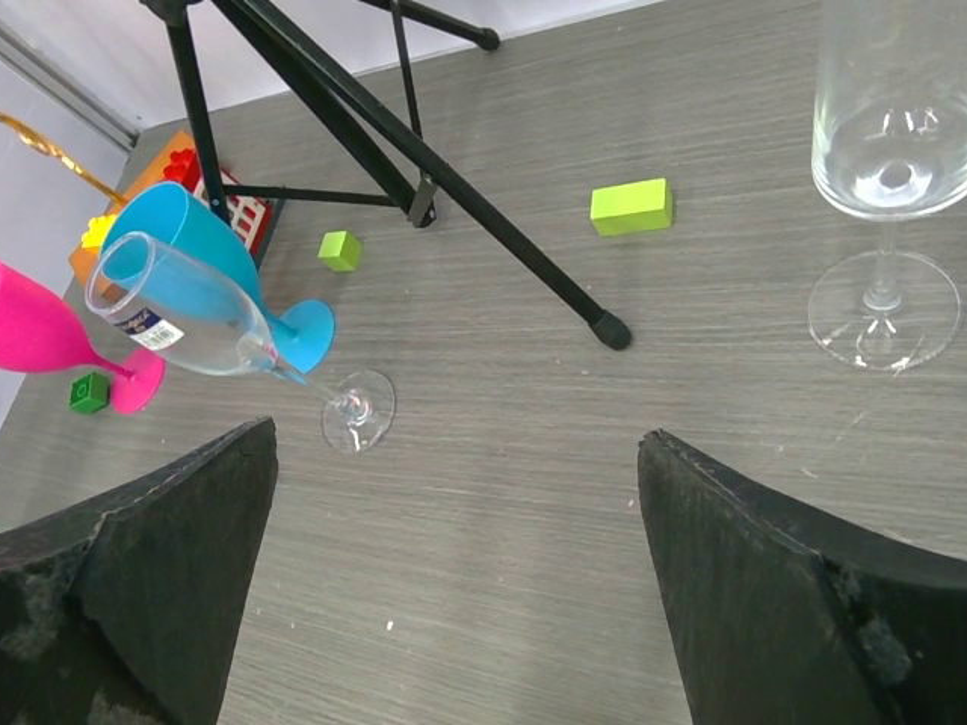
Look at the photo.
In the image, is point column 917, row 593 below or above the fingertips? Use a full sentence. In the image, point column 917, row 593 is below the fingertips.
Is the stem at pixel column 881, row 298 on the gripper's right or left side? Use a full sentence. For alignment with the stem at pixel column 881, row 298, the direction of travel is right.
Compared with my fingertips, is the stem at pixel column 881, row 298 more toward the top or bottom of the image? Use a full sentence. The stem at pixel column 881, row 298 is closer to the top edge than the fingertips.
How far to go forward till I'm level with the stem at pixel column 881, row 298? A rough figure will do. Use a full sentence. The approach-axis offset between the TCP and the stem at pixel column 881, row 298 is 166 mm.
